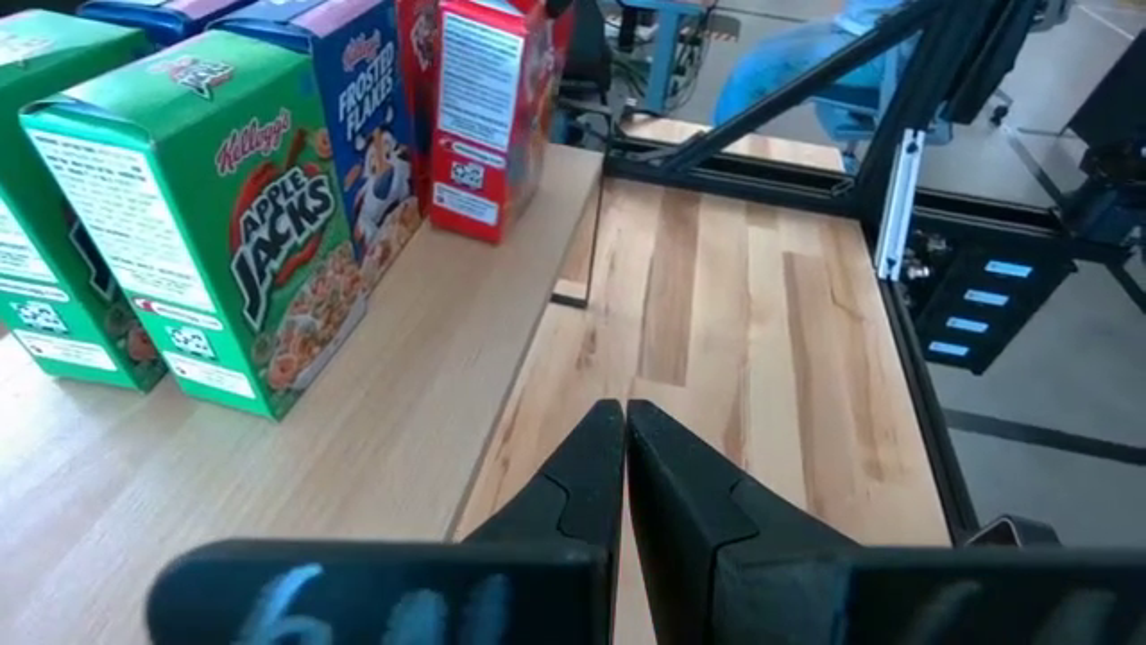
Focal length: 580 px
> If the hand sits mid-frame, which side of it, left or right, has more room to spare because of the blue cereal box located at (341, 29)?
right
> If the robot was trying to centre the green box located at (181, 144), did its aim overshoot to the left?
no
